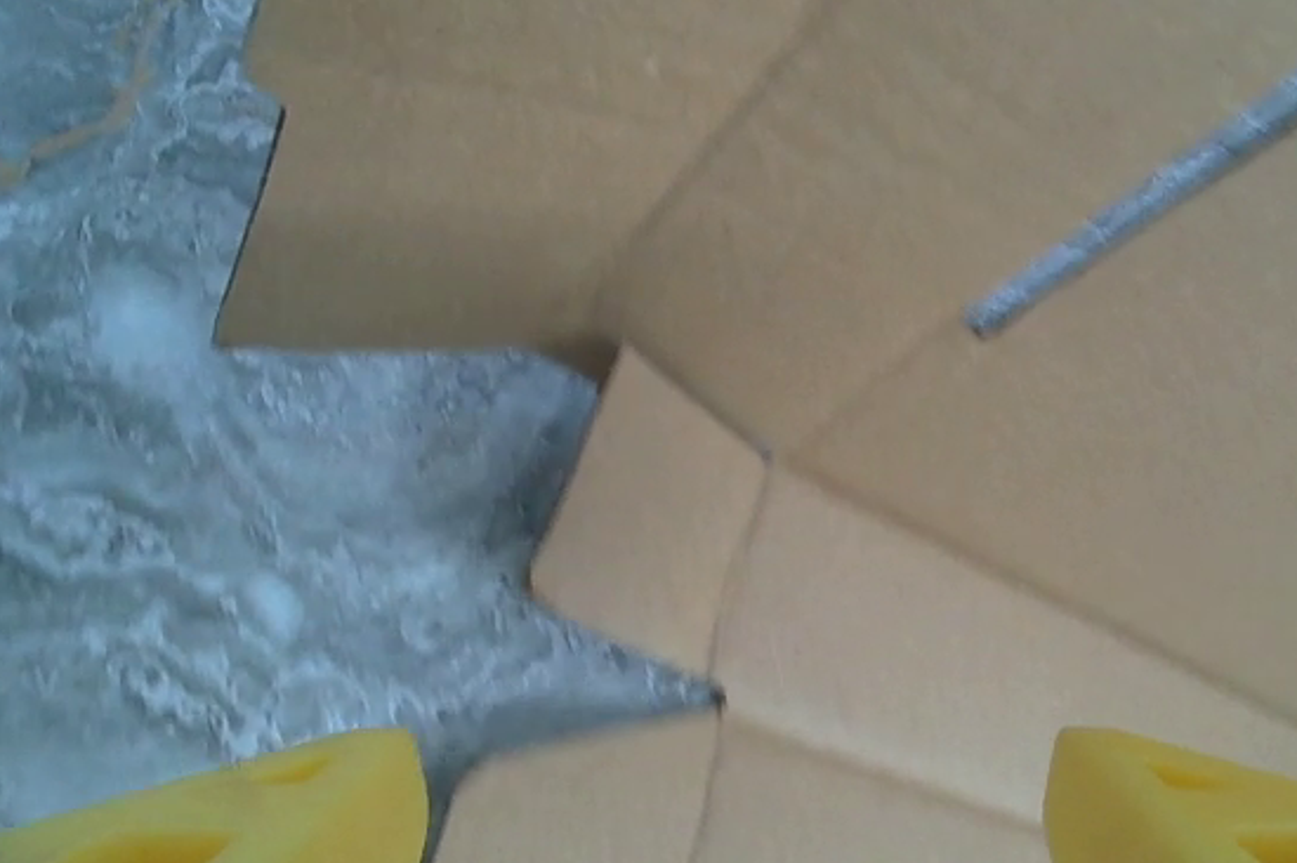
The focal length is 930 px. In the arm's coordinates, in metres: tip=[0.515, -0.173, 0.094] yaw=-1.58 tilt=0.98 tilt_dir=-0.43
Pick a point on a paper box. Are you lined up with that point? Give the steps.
Paper box: at (899, 644)
Spot straight below the gripper: (501, 800)
Offset right in the picture ≈ 0.086 m
Offset up in the picture ≈ 0.034 m
Picture right, in the arm's axes = (cos(yaw), sin(yaw)) = (cos(-1.58), sin(-1.58)) = (-0.009, -1.000)
Picture up, in the arm's axes = (-sin(yaw), cos(yaw)) = (1.000, -0.009)
Move = offset right * picture right + offset up * picture up = 0.086 * (-0.009, -1.000) + 0.034 * (1.000, -0.009) = (0.033, -0.086) m
Target = tip + move = (0.515, -0.173) + (0.033, -0.086) = (0.548, -0.259) m
Length of the move = sqrt(0.033^2 + (-0.086)^2) = 0.092 m
Lined up (within 0.02 m)? 0.092 >= 0.02, so no
